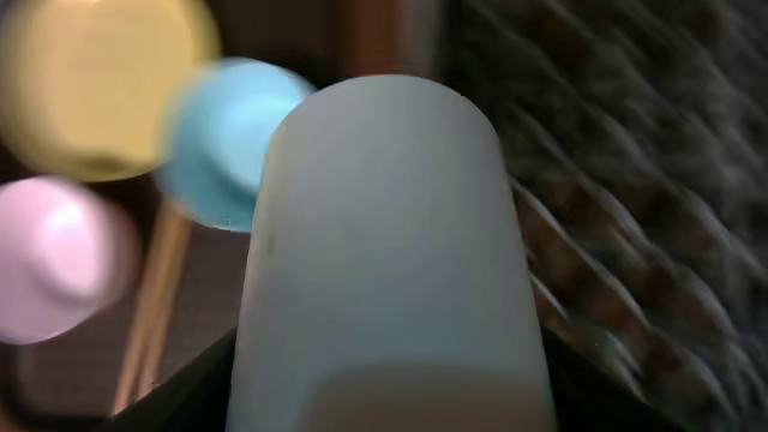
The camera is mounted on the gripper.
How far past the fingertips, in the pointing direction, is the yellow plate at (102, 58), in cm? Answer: approximately 29 centimetres
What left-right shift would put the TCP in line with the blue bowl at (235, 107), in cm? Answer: left: 11 centimetres
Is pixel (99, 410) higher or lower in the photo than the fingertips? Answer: lower
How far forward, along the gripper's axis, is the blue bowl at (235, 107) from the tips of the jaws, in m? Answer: approximately 0.23 metres
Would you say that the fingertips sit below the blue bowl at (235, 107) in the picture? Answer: yes
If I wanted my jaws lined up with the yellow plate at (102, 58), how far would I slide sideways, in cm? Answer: left: 24 centimetres
